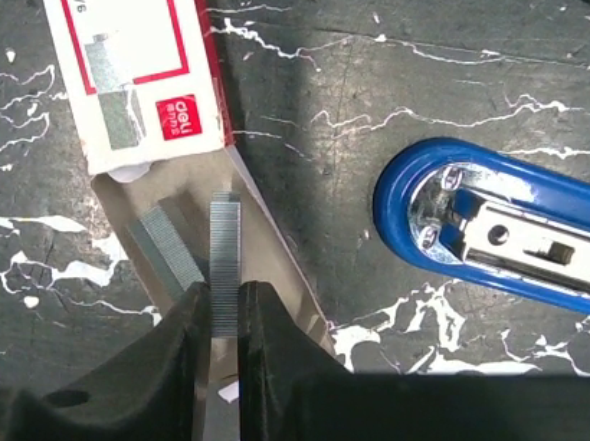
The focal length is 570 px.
Q1. Which is the more faraway one, the surface at x=484, y=263 or the surface at x=392, y=164? Answer in a sentence.
A1. Of the surface at x=484, y=263 and the surface at x=392, y=164, the more distant from the viewpoint is the surface at x=392, y=164.

Q2. Depth reading at the surface at x=238, y=117? Answer in a sentence.
A2. The surface at x=238, y=117 has a depth from the camera of 15.8 centimetres.

Q3. Quick sanity check: the surface at x=553, y=138 more than 7 centimetres out from the camera?
A3. yep

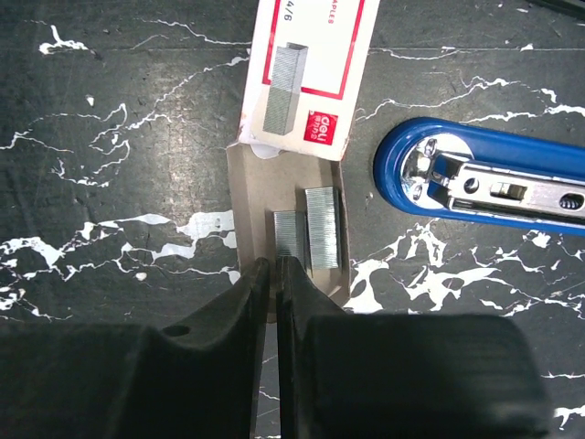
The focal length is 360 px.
Q4. Which is the more faraway one, the surface at x=424, y=124 or the surface at x=4, y=344? Answer in a sentence.
A4. Of the surface at x=424, y=124 and the surface at x=4, y=344, the more distant from the viewpoint is the surface at x=424, y=124.

Q5. Depth reading at the surface at x=102, y=134? Answer in a sentence.
A5. The surface at x=102, y=134 has a depth from the camera of 13.4 centimetres.

Q6. Quick sanity check: the surface at x=538, y=28 more than 8 centimetres out from the camera?
A6. yep

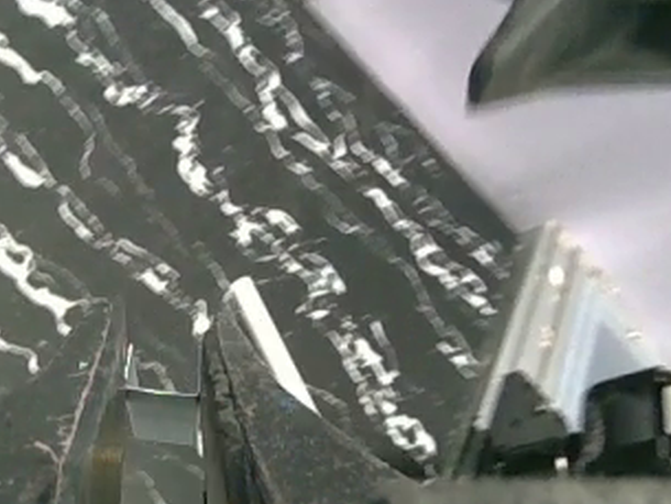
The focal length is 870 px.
Q7. Which is the more faraway one, the surface at x=544, y=78 or the surface at x=124, y=300? Answer in a sentence.
A7. Of the surface at x=544, y=78 and the surface at x=124, y=300, the more distant from the viewpoint is the surface at x=124, y=300.

Q8. Depth reading at the surface at x=1, y=240? Answer in a sentence.
A8. The surface at x=1, y=240 has a depth from the camera of 44.9 centimetres.

Q9. Quick sanity check: the surface at x=586, y=384 more than 40 centimetres out from the camera?
A9. yep

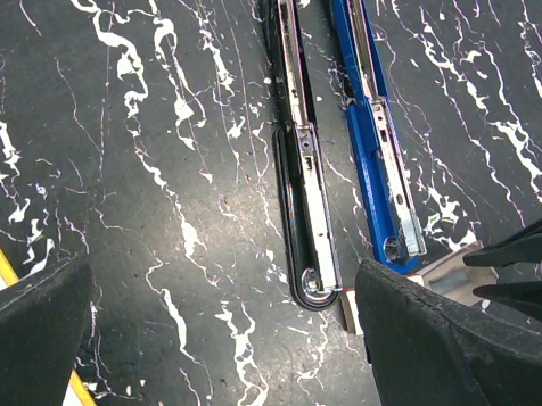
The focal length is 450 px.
Q10. Depth reading at the surface at x=361, y=348? Answer in a sentence.
A10. The surface at x=361, y=348 has a depth from the camera of 38.0 centimetres.

Q11. Quick sanity check: the surface at x=92, y=18 more than 20 centimetres out from the camera?
A11. yep

